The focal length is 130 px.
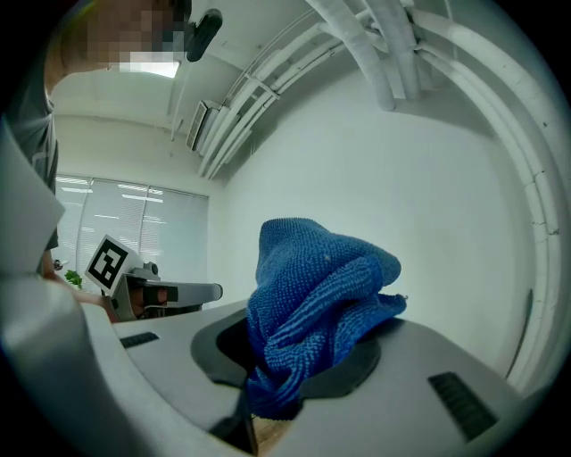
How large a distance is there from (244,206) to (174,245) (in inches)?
51.66

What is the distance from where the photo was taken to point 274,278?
2.56 inches

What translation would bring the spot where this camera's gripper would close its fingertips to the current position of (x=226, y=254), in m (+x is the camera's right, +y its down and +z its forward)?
(-0.933, 0.384, 1.872)

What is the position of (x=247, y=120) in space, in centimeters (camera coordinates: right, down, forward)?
(-46.9, -129.2, 134.7)

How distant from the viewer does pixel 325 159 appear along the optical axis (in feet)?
3.06

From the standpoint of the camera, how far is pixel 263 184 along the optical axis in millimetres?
1473

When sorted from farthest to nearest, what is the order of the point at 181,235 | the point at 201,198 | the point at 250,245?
the point at 201,198 → the point at 181,235 → the point at 250,245

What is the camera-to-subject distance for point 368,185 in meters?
0.70

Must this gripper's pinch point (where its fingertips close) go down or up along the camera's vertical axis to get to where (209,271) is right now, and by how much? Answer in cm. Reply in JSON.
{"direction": "down", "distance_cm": 68.0}

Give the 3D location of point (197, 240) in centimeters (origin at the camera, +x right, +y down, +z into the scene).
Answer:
(-146.8, 22.7, 199.0)

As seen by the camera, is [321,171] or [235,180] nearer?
[321,171]

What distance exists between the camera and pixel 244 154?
2025mm

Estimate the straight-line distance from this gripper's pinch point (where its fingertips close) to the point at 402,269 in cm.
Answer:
75.0

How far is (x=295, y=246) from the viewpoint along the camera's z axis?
0.242ft

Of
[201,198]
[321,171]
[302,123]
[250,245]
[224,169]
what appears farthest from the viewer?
[224,169]

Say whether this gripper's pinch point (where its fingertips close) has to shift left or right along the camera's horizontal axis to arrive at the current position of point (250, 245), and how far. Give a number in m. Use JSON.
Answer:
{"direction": "left", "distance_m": 0.406}

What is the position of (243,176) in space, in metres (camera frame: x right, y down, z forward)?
(-0.654, -0.764, 1.915)

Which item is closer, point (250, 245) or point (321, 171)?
point (321, 171)

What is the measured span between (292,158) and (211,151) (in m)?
1.38

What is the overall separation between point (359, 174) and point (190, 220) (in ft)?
7.88

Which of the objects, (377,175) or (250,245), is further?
(250,245)

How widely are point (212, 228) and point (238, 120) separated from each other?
5.700ft

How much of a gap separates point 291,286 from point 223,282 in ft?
7.49

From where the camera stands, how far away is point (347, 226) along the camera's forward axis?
77.6 centimetres

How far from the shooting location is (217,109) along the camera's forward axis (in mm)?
1271

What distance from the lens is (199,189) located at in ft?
7.06

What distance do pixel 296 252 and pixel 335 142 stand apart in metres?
1.10
